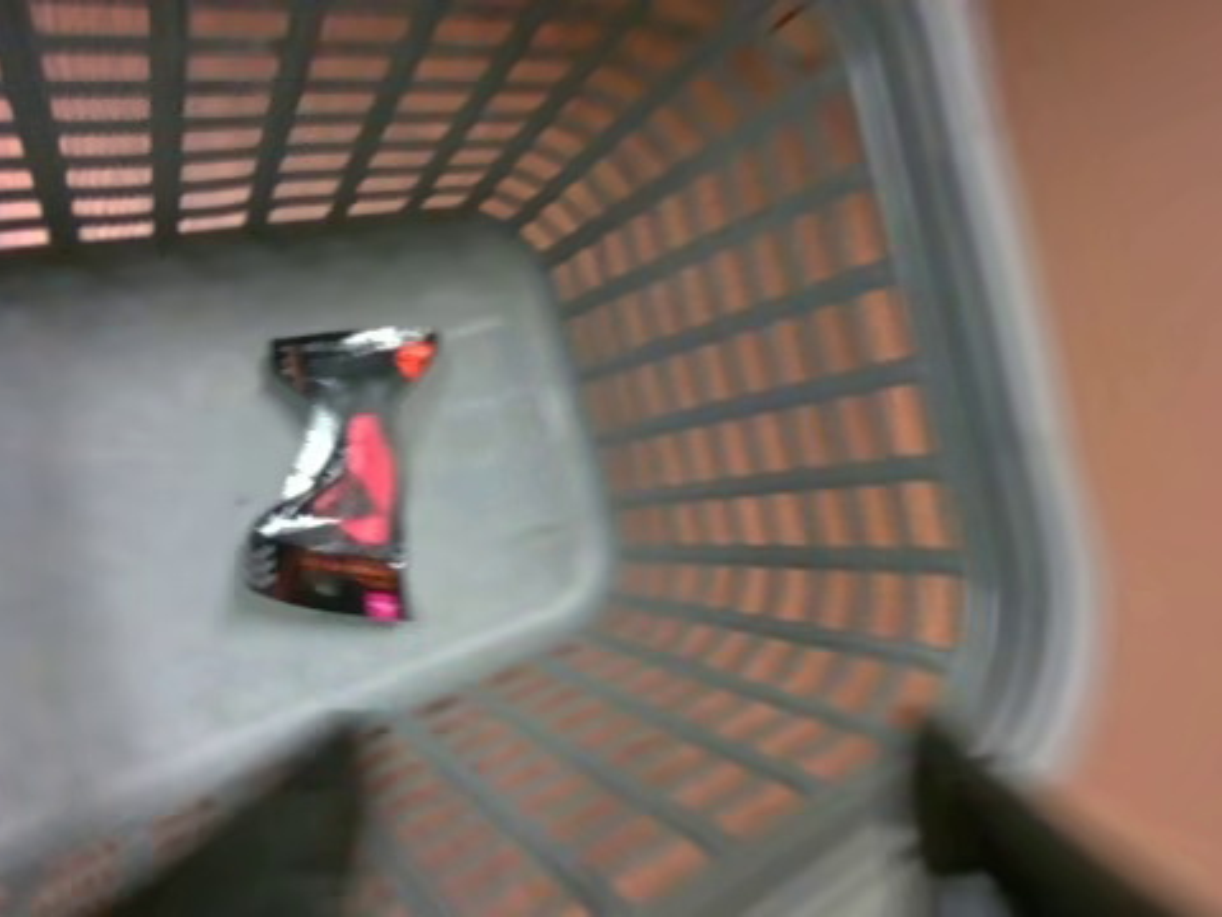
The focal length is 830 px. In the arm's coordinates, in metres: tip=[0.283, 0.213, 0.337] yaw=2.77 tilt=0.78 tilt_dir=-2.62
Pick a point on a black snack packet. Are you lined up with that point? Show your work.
Black snack packet: pixel (327, 538)
Going straight down, the gripper lands at: (254, 607)
Error right in the picture ≈ 0.028 m
Error up in the picture ≈ 0.030 m
Picture right, in the arm's axes = (cos(yaw), sin(yaw)) = (cos(2.77), sin(2.77)) = (-0.932, 0.363)
Picture up, in the arm's axes = (-sin(yaw), cos(yaw)) = (-0.363, -0.932)
Move = error right × picture right + error up × picture up = 0.028 × (-0.932, 0.363) + 0.030 × (-0.363, -0.932) = (-0.037, -0.018) m
Goal = tip + move = (0.283, 0.213) + (-0.037, -0.018) = (0.246, 0.195) m
Length of the move = √((-0.037)² + (-0.018)²) = 0.041 m
Lined up (within 0.02 m)? 0.041 ≥ 0.02, so no
